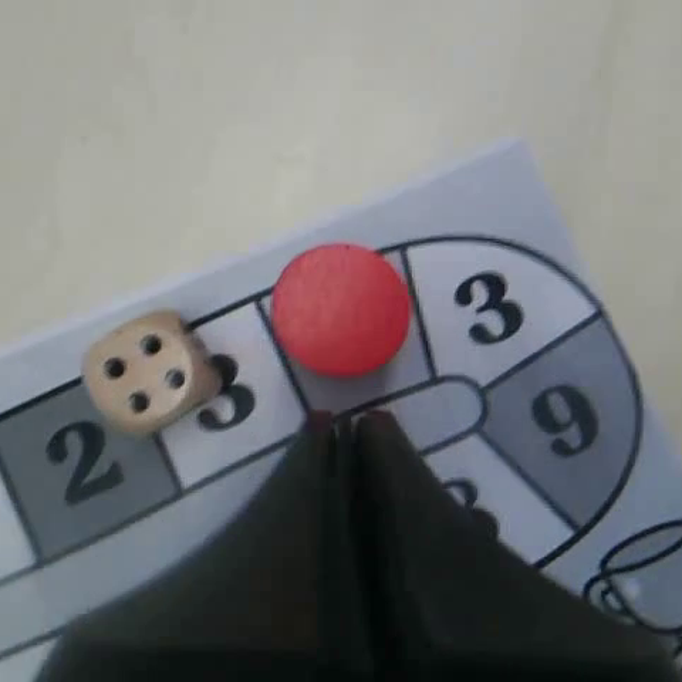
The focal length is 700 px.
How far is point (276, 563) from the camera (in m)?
0.070
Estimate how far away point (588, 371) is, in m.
0.219
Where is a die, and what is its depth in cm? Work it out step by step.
Position in the image: (149, 372)
Opposite edges: (118, 327), (175, 418)
Apparent size = √((175 - 118)² + (418 - 327)²) = 107 px
Real size ≈ 3.0 cm
Distance = focal length · real size / apparent size = 700 · 3.0 / 107 = 19.6 cm
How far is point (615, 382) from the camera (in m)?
0.218
